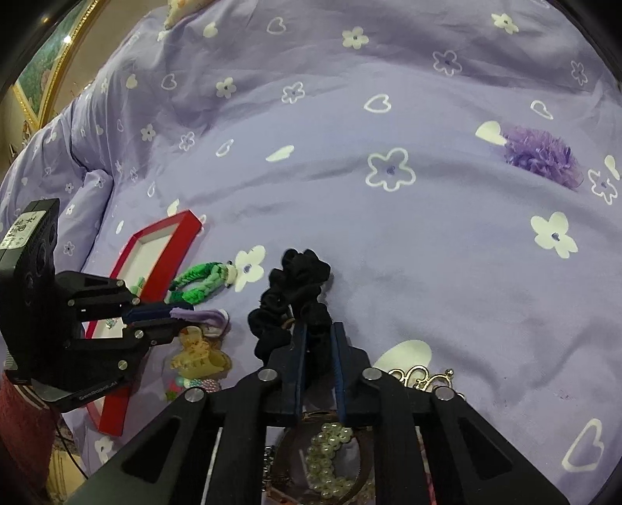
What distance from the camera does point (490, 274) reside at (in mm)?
115

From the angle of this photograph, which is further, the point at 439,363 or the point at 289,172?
the point at 289,172

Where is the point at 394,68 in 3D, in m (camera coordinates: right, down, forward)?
(0.113, -0.287, 0.242)

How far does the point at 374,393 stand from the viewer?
72mm

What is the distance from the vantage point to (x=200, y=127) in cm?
37.7

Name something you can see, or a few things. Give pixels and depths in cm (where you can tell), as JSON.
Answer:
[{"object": "black scrunchie", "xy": [292, 288], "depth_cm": 14.3}, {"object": "gold pendant", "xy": [416, 377], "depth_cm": 10.5}, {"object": "purple pompom", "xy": [540, 155]}]

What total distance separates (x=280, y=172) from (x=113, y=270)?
1.139 feet

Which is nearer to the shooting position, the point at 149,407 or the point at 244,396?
the point at 244,396

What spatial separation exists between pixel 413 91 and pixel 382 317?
28.8 cm

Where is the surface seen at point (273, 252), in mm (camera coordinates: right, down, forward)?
(-35, -11, 190)

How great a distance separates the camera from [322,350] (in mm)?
118

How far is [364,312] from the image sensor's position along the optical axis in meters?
0.137

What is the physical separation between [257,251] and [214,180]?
0.184 meters

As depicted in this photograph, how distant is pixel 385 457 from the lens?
0.044 meters

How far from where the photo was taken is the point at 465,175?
15.1 cm

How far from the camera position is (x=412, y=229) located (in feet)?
0.498

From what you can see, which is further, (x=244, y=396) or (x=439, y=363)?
(x=439, y=363)

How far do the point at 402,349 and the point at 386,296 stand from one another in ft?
0.110
